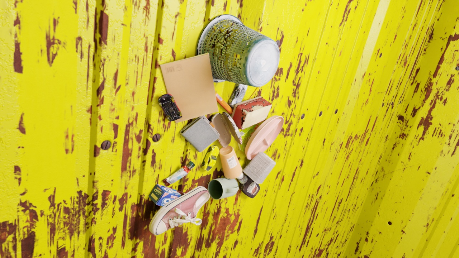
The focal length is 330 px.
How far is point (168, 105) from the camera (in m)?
1.007
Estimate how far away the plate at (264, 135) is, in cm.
138.9
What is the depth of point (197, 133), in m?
1.139
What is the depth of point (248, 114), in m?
1.222
